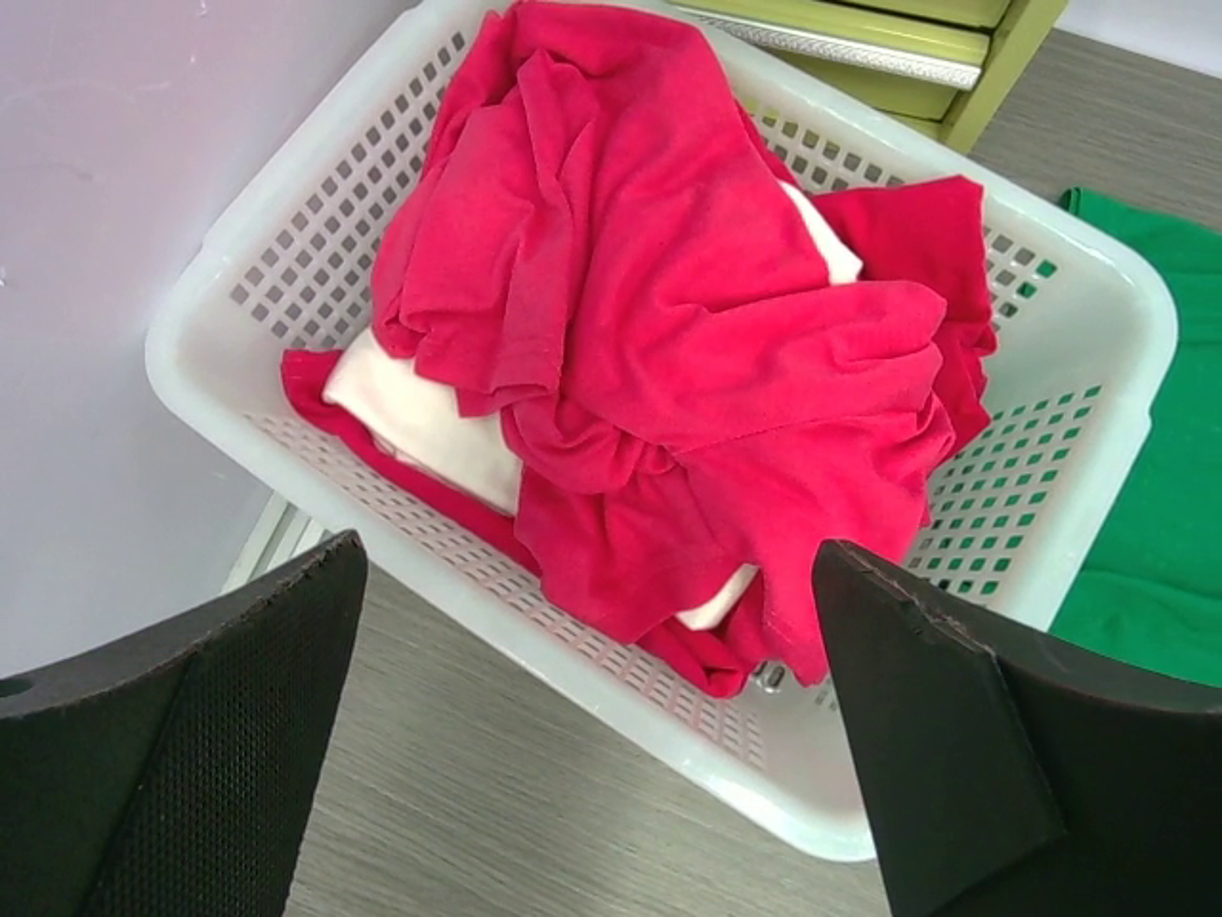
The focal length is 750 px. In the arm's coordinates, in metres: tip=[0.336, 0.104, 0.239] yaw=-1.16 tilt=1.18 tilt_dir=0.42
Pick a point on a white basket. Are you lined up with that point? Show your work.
White basket: pixel (277, 277)
Spot straight below the gripper: (609, 629)
Gap right in the image: about -0.145 m
Gap up in the image: about 0.150 m
Image right, in the arm's axes = (cos(yaw), sin(yaw)) = (cos(-1.16), sin(-1.16)) = (0.399, -0.917)
Image up, in the arm's axes = (-sin(yaw), cos(yaw)) = (0.917, 0.399)
Move = gap right * image right + gap up * image up = -0.145 * (0.399, -0.917) + 0.150 * (0.917, 0.399) = (0.080, 0.193) m
New position = tip + move = (0.336, 0.104) + (0.080, 0.193) = (0.416, 0.297) m
Distance to move = sqrt(0.080^2 + 0.193^2) = 0.209 m
Lined up (within 0.02 m)? 0.209 >= 0.02, so no
